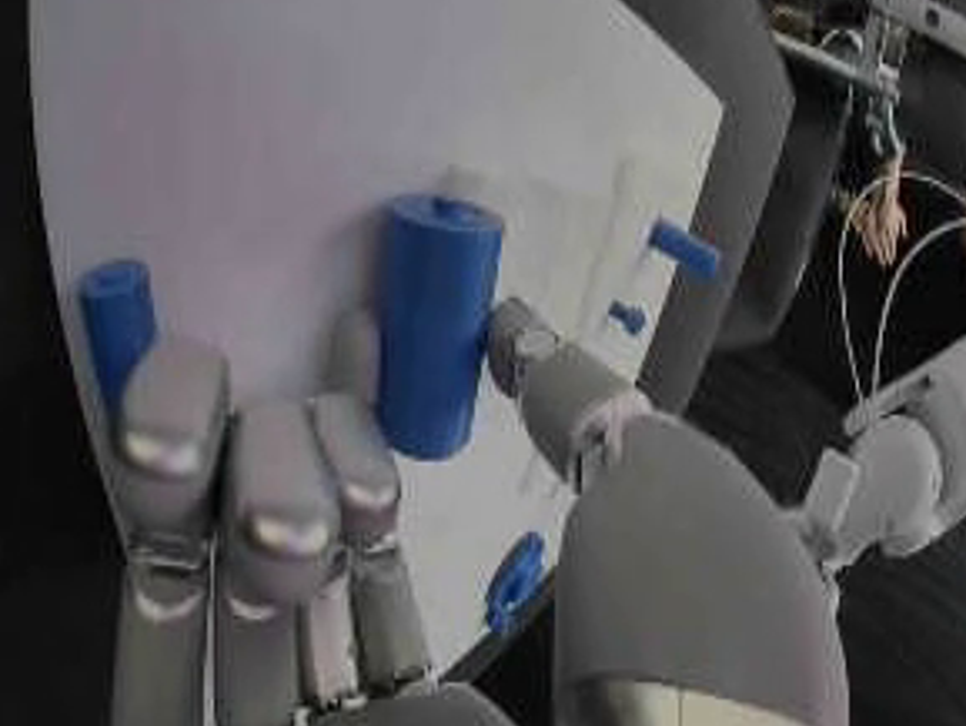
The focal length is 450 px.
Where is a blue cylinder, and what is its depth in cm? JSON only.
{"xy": [439, 255], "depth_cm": 11.4}
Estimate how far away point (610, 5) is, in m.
0.146
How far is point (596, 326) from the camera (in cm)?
25.0
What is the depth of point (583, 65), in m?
0.151
